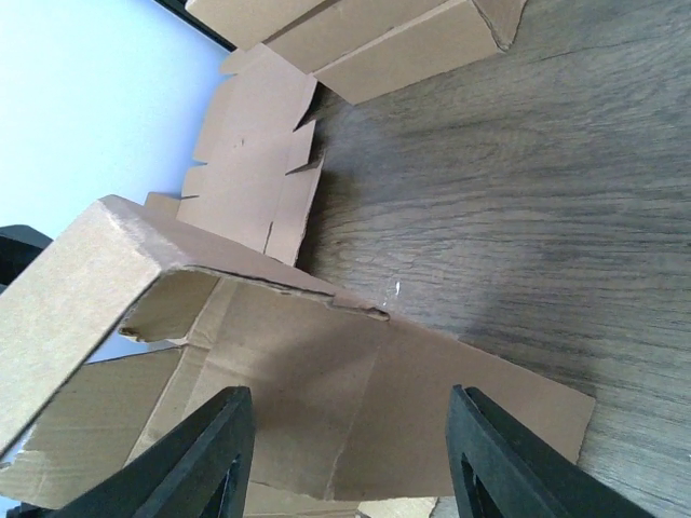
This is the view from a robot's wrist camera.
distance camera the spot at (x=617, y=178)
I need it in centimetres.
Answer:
24.6
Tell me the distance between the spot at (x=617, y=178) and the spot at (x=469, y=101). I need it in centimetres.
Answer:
14.2
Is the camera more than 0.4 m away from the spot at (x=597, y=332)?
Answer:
no
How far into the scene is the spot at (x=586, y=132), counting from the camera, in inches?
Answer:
10.6
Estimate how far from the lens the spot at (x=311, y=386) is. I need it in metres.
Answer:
0.106
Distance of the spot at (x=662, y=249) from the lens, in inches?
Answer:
8.7
